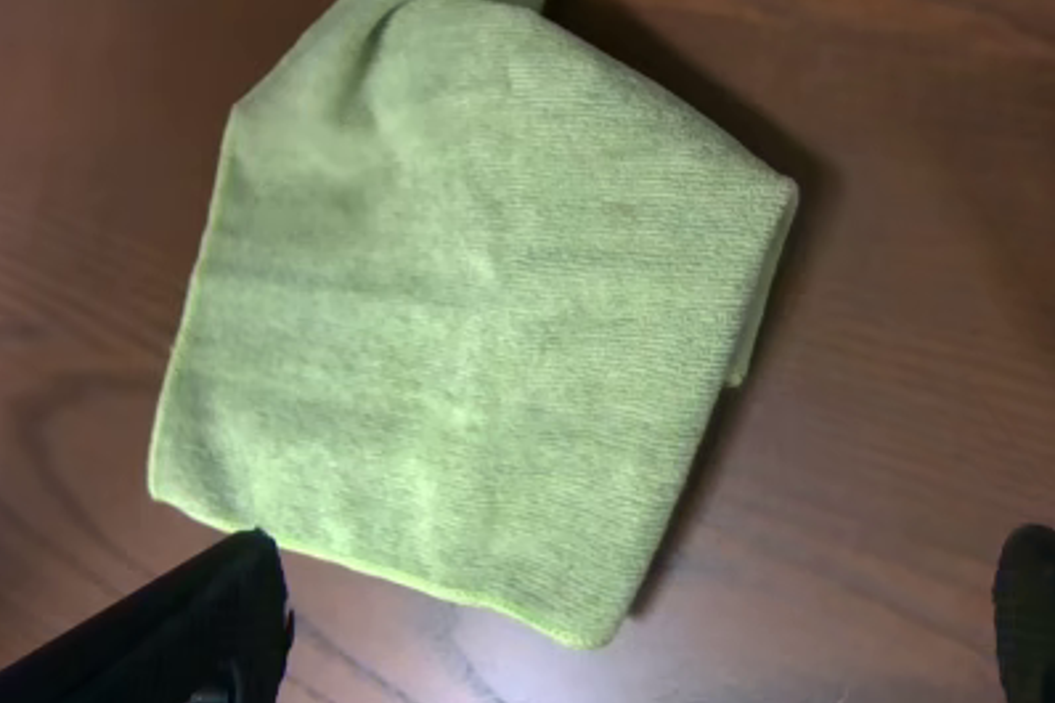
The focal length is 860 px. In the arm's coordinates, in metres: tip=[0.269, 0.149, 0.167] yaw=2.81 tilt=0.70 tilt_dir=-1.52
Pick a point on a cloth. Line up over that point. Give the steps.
Cloth: at (481, 285)
Spot straight below the gripper: (807, 515)
Offset right in the image ≈ -0.104 m
Offset up in the image ≈ 0.074 m
Image right, in the arm's axes = (cos(yaw), sin(yaw)) = (cos(2.81), sin(2.81)) = (-0.946, 0.326)
Image up, in the arm's axes = (-sin(yaw), cos(yaw)) = (-0.326, -0.946)
Move = offset right · image right + offset up · image up = -0.104 · (-0.946, 0.326) + 0.074 · (-0.326, -0.946) = (0.074, -0.104) m
New position = tip + move = (0.269, 0.149) + (0.074, -0.104) = (0.343, 0.045) m
Length of the move = √(0.074² + (-0.104)²) = 0.128 m
Lined up before moving (within 0.02 m)? 0.128 ≥ 0.02, so no
